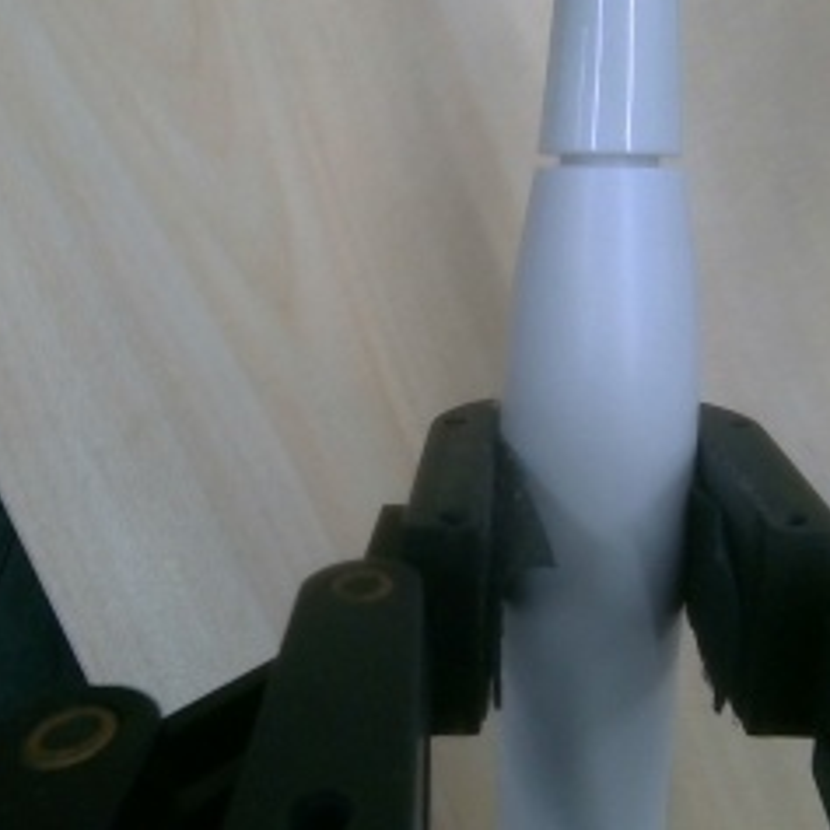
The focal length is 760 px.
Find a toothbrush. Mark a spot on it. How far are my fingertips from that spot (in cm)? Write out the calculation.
Where the fingertips would meet: pixel (577, 453), depth ≈ 11.2 cm
Toothbrush: pixel (604, 334), depth ≈ 8.2 cm
Forward = object depth − fingertip depth = 8.2 − 11.2 = -3.0 cm
Right of the fingertips ≈ 0.1 cm
Down from the fingertips ≈ -1.5 cm
Distance = √(forward² + right² + down²) = √((-3.0)² + 0.1² + (-1.5)²) = 3.4 cm
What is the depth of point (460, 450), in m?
0.088
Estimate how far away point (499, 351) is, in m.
0.146
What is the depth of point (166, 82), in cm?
13.9
